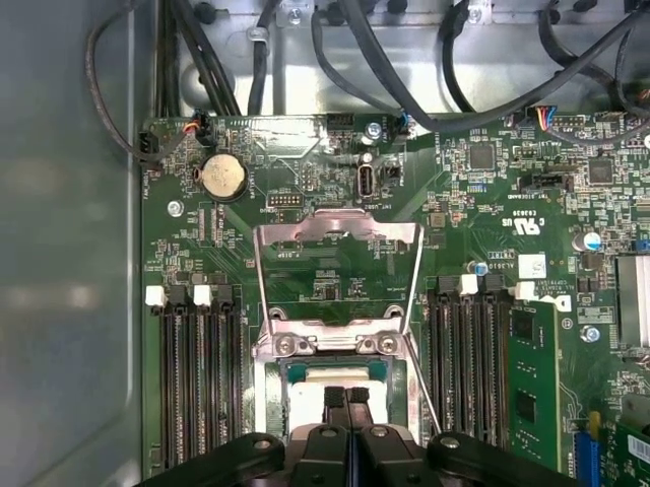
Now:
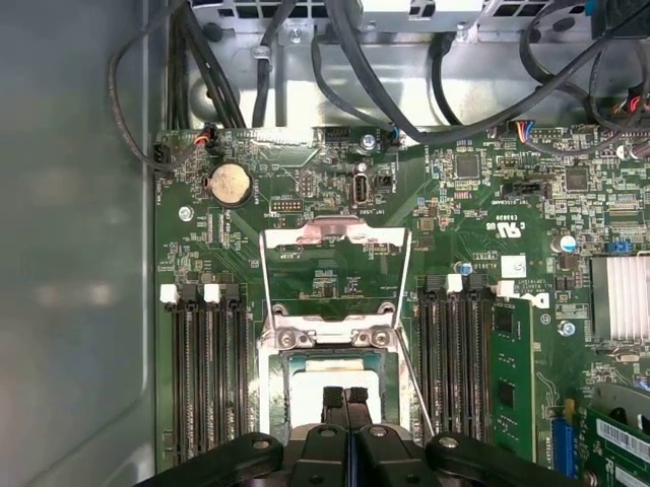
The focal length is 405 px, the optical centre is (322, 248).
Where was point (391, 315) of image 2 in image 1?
[399, 319]
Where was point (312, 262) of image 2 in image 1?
[312, 261]
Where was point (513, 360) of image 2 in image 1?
[534, 369]
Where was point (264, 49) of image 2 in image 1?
[261, 30]
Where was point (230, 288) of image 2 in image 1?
[222, 290]
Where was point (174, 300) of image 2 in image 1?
[161, 303]
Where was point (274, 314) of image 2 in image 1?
[271, 318]
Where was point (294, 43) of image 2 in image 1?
[293, 24]
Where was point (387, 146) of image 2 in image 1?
[394, 135]
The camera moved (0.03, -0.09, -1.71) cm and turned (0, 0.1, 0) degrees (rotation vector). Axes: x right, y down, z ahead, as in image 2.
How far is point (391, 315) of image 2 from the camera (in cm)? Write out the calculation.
Same point in image 1: (399, 319)
Lens distortion: small
With the camera's turn undone = (399, 319) rotated by (0, -0.1, 0) degrees = (398, 319)
Parallax in x = 398 - 391 = 7 px, too small to triangulate
Depth ≈ 20.4 cm
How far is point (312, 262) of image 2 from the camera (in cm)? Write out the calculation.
Same point in image 1: (312, 261)
Lens distortion: small
With the camera's turn undone = (312, 261) rotated by (0, -0.1, 0) degrees = (311, 261)
Parallax in x = 311 - 312 = -1 px, too small to triangulate
Depth ≈ 20.7 cm
